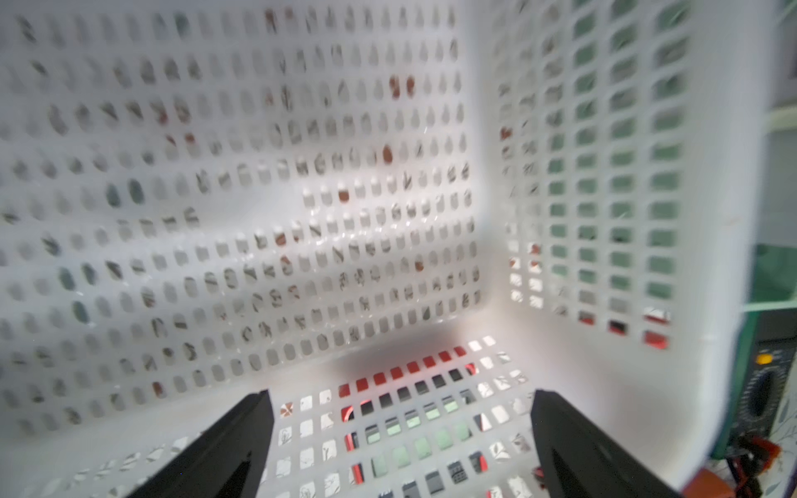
### How far must you still advance to be level with the basket at 399,213 in centimeters?
~9.2 cm

### wrist camera vertical offset from the gripper axis to the basket at 399,213
Give it in centimeters.
up by 3.1 cm

